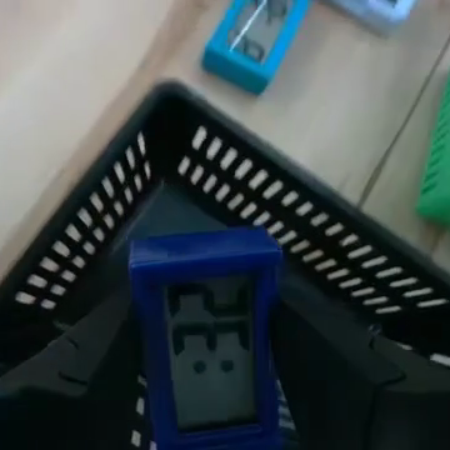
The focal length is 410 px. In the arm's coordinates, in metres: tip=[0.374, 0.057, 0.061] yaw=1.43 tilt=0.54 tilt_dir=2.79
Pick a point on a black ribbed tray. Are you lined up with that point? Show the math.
Black ribbed tray: pixel (80, 186)
Going straight down, the gripper lands at: (208, 299)
Offset right in the picture ~ -0.037 m
Offset up in the picture ~ 0.036 m
Picture right, in the arm's axes = (cos(yaw), sin(yaw)) = (cos(1.43), sin(1.43)) = (0.140, 0.990)
Picture up, in the arm's axes = (-sin(yaw), cos(yaw)) = (-0.990, 0.140)
Move = offset right * picture right + offset up * picture up = -0.037 * (0.140, 0.990) + 0.036 * (-0.990, 0.140) = (-0.041, -0.032) m
New position = tip + move = (0.374, 0.057) + (-0.041, -0.032) = (0.333, 0.025) m
Length of the move = sqrt((-0.041)**2 + (-0.032)**2) = 0.052 m
Lined up (within 0.02 m)? 0.052 >= 0.02, so no
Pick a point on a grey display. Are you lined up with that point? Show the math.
Grey display: pixel (205, 325)
Going straight down, the gripper lands at: (208, 299)
Offset right in the picture ~ -0.004 m
Offset up in the picture ~ -0.007 m
Picture right, in the arm's axes = (cos(yaw), sin(yaw)) = (cos(1.43), sin(1.43)) = (0.140, 0.990)
Picture up, in the arm's axes = (-sin(yaw), cos(yaw)) = (-0.990, 0.140)
Move = offset right * picture right + offset up * picture up = -0.004 * (0.140, 0.990) + (-0.007) * (-0.990, 0.140) = (0.006, -0.005) m
New position = tip + move = (0.374, 0.057) + (0.006, -0.005) = (0.380, 0.052) m
Length of the move = sqrt(0.006**2 + (-0.005)**2) = 0.008 m
Lined up (within 0.02 m)? 0.008 < 0.02, so yes
